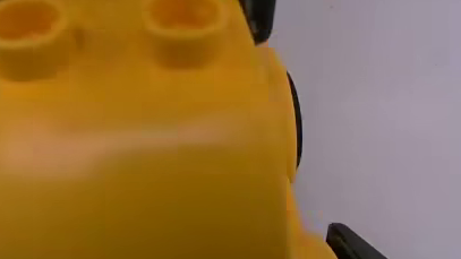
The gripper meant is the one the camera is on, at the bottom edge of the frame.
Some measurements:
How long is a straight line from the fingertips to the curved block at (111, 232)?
around 5.7 cm
